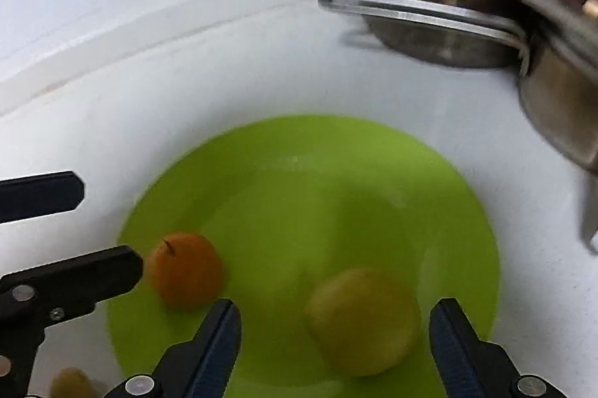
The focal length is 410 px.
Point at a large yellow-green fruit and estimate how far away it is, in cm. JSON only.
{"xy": [363, 321], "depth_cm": 15.9}
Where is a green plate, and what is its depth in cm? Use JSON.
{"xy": [297, 199], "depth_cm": 25.5}
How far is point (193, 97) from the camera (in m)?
0.34
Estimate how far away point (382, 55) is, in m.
0.36
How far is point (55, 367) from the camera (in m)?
0.19
